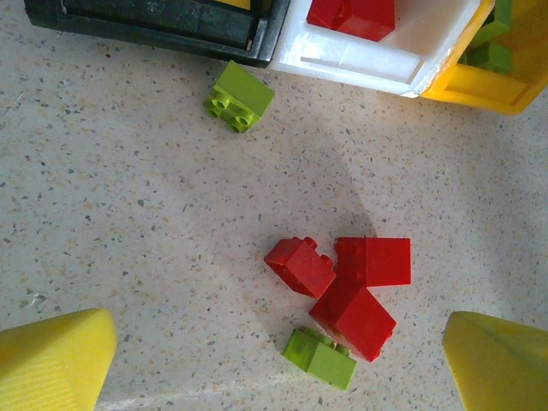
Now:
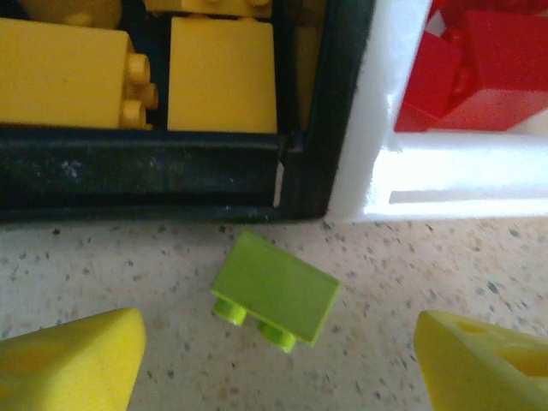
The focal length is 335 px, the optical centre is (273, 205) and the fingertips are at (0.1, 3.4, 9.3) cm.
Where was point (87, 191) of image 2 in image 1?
[155, 22]
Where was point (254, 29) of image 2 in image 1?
out of view
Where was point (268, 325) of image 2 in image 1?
[241, 110]
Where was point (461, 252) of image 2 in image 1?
[334, 111]
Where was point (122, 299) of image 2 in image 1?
[150, 101]
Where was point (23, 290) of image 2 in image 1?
[90, 86]
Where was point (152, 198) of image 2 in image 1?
[187, 34]
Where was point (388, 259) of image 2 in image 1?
[297, 107]
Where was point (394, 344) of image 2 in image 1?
[295, 150]
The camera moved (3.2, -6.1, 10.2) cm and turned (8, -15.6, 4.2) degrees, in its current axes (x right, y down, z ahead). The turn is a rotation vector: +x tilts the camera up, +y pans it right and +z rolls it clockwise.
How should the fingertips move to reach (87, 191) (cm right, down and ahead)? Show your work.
In image 1: (155, 22)
Lens distortion: small
Without the rotation = (155, 22) rotated by (-8, 15.6, -4.2) degrees = (245, 92)
Shift in x = 245 - 87 = 158 px
Pixels from centre = 245 - 273 = -28 px
Depth = (focal length * move right - pixels from centre * move ahead) / shift = (335 * 3.2 - (-28) * 10.2) / 158 = (1072 - (-285.6)) / 158 = 1357.6 / 158 = 8.6 cm
Right of the camera = (x - centre x) * depth / focal length = (87 - 273) * 8.6 / 335 = -4.8 cm
Down from the camera = (y - centre y) * depth / focal length = (191 - 205) * 8.6 / 335 = -0.4 cm
Offset = (right, down, depth) - fingertips = (-4.8, -0.4, 8.6) - (0.1, 3.4, 9.3) = (-4.9, -3.8, -0.7) cm
Between the fingers? no
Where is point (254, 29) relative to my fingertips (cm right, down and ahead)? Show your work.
In image 1: out of view, so can't triangulate
Depth by eye: about 10.4 cm
Right of the camera = (x - centre x) * depth / focal length = (254 - 273) * 10.4 / 335 = -0.6 cm
Down from the camera = (y - centre y) * depth / focal length = (29 - 205) * 10.4 / 335 = -5.5 cm
Offset = (right, down, depth) - fingertips = (-0.6, -5.5, 10.4) - (0.1, 3.4, 9.3) = (-0.7, -8.9, 1.1) cm
Between the fingers? no
